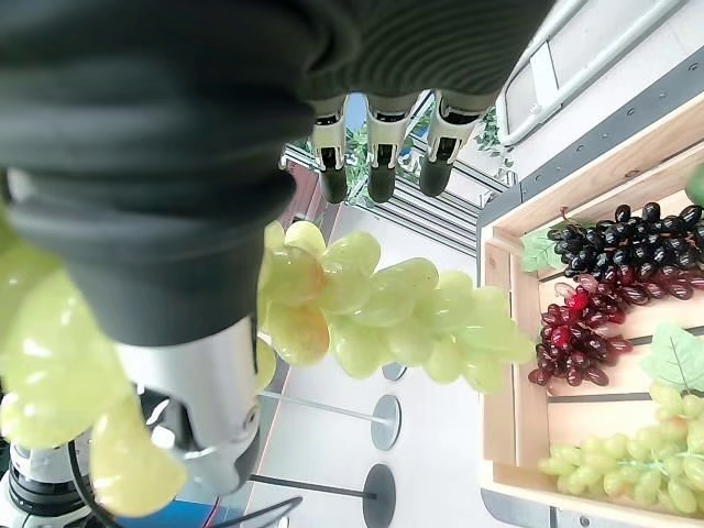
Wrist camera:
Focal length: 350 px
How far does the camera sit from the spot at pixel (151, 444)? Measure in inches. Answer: Its depth is about 4.3 inches.
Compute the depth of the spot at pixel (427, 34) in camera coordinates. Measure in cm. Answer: Looks like 6.8 centimetres.
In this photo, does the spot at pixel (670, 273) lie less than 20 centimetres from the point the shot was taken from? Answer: No.
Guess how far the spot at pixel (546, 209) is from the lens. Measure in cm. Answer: 46.2 centimetres, roughly.
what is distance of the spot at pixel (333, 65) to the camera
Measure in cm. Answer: Close to 6.6 centimetres.
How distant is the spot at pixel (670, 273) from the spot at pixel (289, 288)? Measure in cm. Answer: Best guess: 42.2 centimetres.
